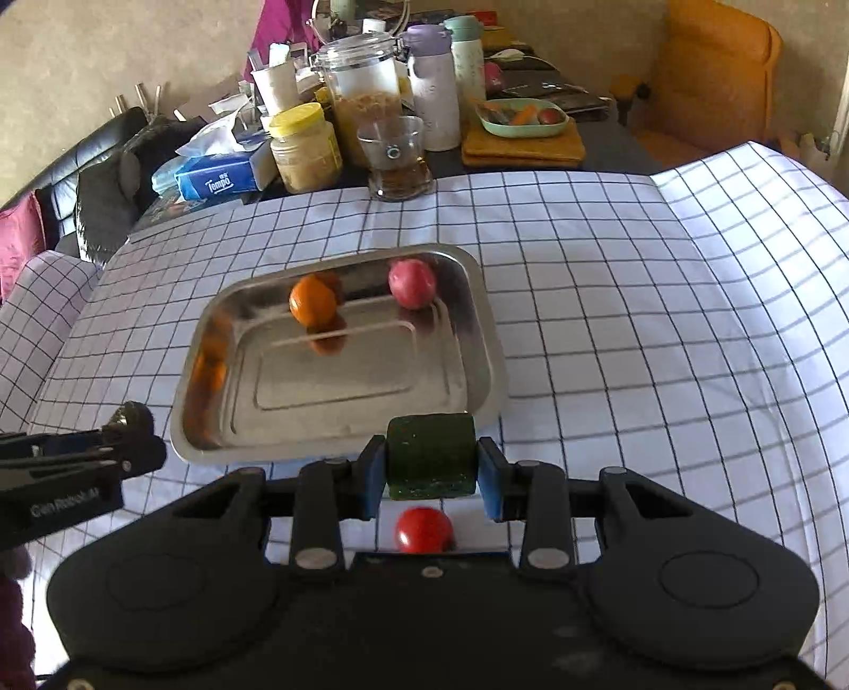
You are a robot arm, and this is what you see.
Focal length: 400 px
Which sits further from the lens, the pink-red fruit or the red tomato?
the pink-red fruit
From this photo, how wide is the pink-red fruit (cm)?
3.9 centimetres
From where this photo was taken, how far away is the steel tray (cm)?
28.1 centimetres
